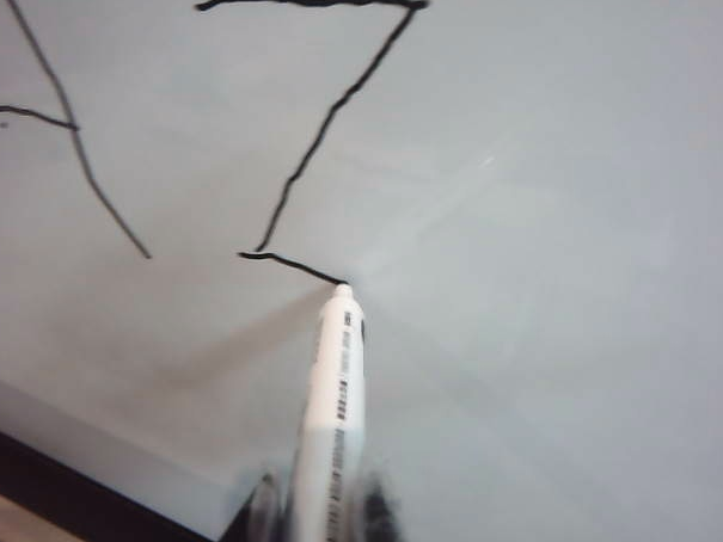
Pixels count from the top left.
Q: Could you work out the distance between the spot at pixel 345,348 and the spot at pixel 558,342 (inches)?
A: 2.9
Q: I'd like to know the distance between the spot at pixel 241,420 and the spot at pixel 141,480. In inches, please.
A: 5.7
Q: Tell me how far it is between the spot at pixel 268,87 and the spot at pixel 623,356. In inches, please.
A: 5.3
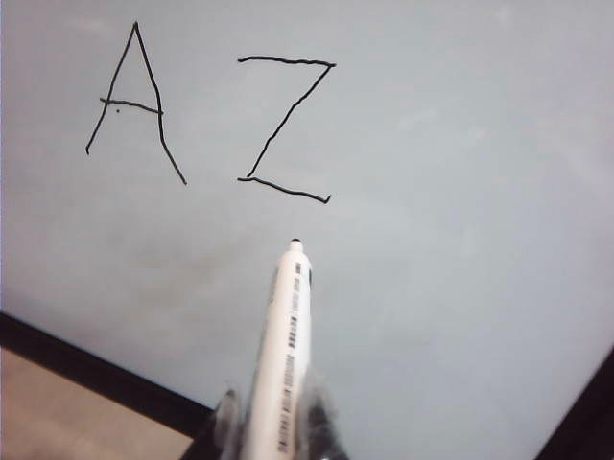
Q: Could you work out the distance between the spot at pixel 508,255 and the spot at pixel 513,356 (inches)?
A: 3.2
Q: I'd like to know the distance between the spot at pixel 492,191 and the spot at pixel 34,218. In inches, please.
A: 16.6
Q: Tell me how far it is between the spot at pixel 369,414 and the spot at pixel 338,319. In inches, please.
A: 3.8
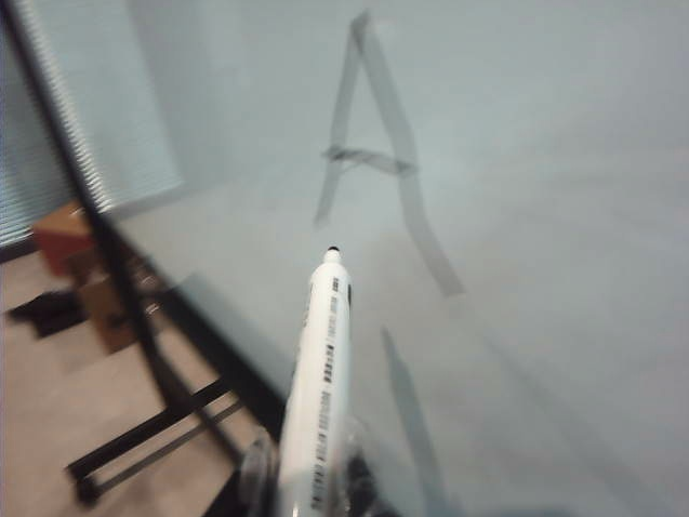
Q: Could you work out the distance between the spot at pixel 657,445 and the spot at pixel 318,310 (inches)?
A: 4.8
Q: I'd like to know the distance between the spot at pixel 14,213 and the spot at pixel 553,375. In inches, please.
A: 91.2
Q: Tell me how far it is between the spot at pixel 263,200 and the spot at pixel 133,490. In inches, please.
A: 41.9
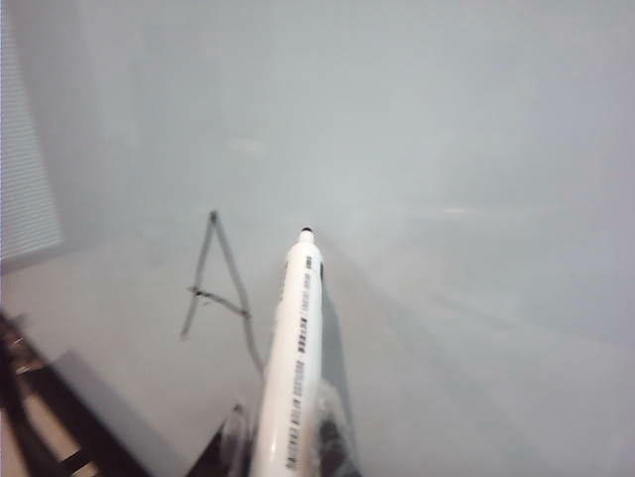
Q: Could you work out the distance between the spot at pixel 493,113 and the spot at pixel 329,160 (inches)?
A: 2.7
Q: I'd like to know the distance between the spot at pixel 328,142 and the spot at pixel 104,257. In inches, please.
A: 10.6
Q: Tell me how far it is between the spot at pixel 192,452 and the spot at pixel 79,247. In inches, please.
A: 7.9
